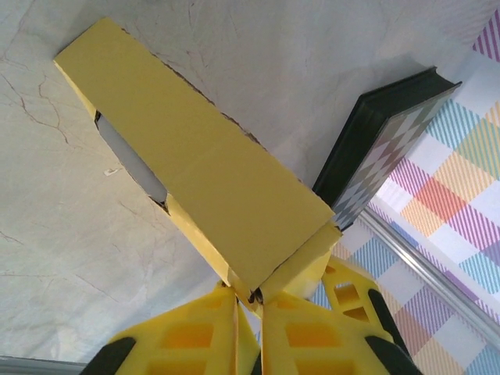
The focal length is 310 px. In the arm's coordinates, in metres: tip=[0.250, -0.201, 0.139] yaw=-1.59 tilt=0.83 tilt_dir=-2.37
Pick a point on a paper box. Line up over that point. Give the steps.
Paper box: pixel (196, 167)
Spot straight below the gripper: (228, 279)
Offset right in the picture ≈ 0.011 m (measured in the arm's xy plane; from this camera angle, the point appears left of the landing spot)
Offset up in the picture ≈ 0.018 m
Picture right, in the arm's axes = (cos(yaw), sin(yaw)) = (cos(-1.59), sin(-1.59)) = (-0.019, -1.000)
Picture up, in the arm's axes = (-sin(yaw), cos(yaw)) = (1.000, -0.019)
Move = offset right × picture right + offset up × picture up = 0.011 × (-0.019, -1.000) + 0.018 × (1.000, -0.019) = (0.018, -0.011) m
Target = tip + move = (0.250, -0.201) + (0.018, -0.011) = (0.268, -0.212) m
Length of the move = √(0.018² + (-0.011)²) = 0.021 m
Lined up before the move (within 0.02 m)? 0.021 ≥ 0.02, so no
